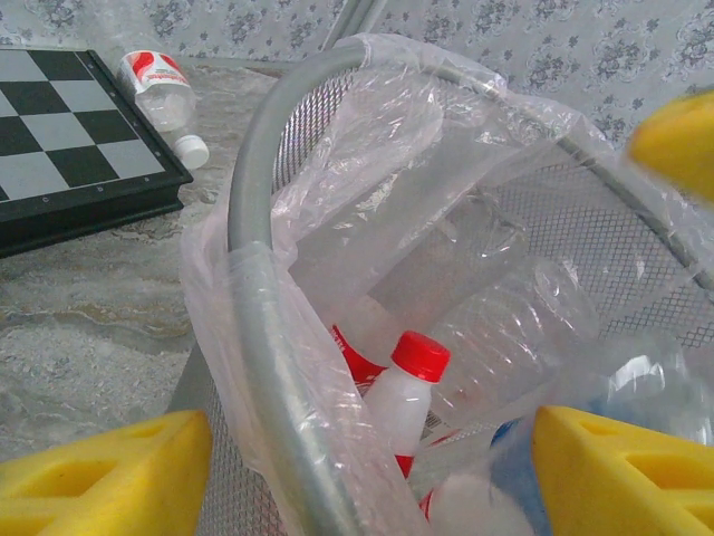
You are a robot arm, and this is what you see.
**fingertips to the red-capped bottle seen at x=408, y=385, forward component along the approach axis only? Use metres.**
Measured along the approach axis, the fingertips are short of the red-capped bottle seen at x=408, y=385 by 0.118 metres.

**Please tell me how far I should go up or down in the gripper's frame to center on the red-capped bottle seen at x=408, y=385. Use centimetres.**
The TCP, moving up or down in the gripper's frame to center on the red-capped bottle seen at x=408, y=385, needs to go 8.7 centimetres down.

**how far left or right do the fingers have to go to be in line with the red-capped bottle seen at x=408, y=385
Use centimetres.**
The left-right offset of the red-capped bottle seen at x=408, y=385 with respect to the end effector is 2.2 centimetres to the right.

